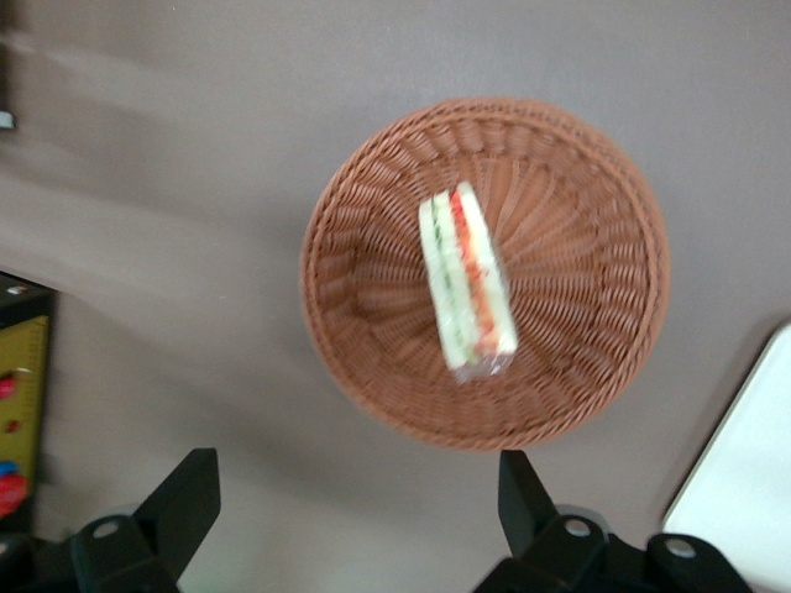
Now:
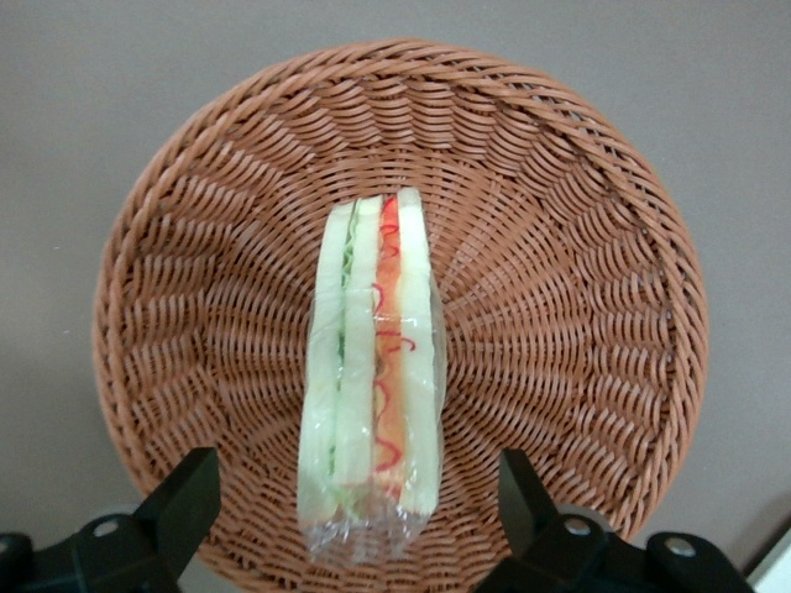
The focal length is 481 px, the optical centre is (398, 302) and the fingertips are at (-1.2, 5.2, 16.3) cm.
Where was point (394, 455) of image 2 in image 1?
[490, 327]
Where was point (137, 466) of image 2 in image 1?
[344, 381]
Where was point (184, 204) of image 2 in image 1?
[336, 224]
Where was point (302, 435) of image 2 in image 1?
[439, 332]
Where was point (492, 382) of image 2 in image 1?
[540, 287]
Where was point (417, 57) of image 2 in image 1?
[453, 109]
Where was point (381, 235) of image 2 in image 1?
[453, 215]
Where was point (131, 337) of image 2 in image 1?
[323, 307]
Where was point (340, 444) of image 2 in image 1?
[461, 329]
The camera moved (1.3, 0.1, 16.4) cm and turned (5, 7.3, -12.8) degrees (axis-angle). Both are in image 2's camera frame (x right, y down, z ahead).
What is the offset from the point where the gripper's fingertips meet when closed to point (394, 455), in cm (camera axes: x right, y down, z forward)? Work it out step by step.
Same point in image 1: (490, 327)
Lens distortion: small
With the camera's turn undone = (490, 327) rotated by (-5, -7.3, 12.8) degrees = (416, 381)
Shift in y = 381 - 455 = -74 px
Pixels from centre = 381 - 302 = 79 px
Depth = (focal length * move down - pixels from centre * move ahead) / shift = (481 * 0.1 - 79 * 16.4) / (-74) = (48.1 - 1295.6) / (-74) = -1247.5 / (-74) = 16.9 cm
Right of the camera = (x - centre x) * depth / focal length = (394 - 398) * 16.9 / 481 = -0.1 cm
Down from the camera = (y - centre y) * depth / focal length = (455 - 302) * 16.9 / 481 = 5.4 cm
From the fingertips = (right, down, depth) - fingertips = (-0.1, 5.4, 16.9) - (-1.2, 5.2, 16.3) = (1.1, 0.2, 0.6) cm
Is that point where the fingertips would close? maybe
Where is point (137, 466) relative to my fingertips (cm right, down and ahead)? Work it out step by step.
Same point in image 1: (344, 381)
Lens distortion: small
With the camera's turn undone = (344, 381) rotated by (-5, -7.3, 12.8) degrees = (258, 405)
Shift in x = 258 - 137 = 121 px
Pixels from centre = 258 - 398 = -140 px
Depth = (focal length * move right - pixels from centre * move ahead) / shift = (481 * 1.3 - (-140) * 16.4) / 121 = (625.3 - (-2296)) / 121 = 2921.3 / 121 = 24.1 cm
Right of the camera = (x - centre x) * depth / focal length = (137 - 398) * 24.1 / 481 = -13.1 cm
Down from the camera = (y - centre y) * depth / focal length = (466 - 302) * 24.1 / 481 = 8.2 cm
From the fingertips = (right, down, depth) - fingertips = (-13.1, 8.2, 24.1) - (-1.2, 5.2, 16.3) = (-11.9, 3.0, 7.8) cm
Is that point where the fingertips would close? no
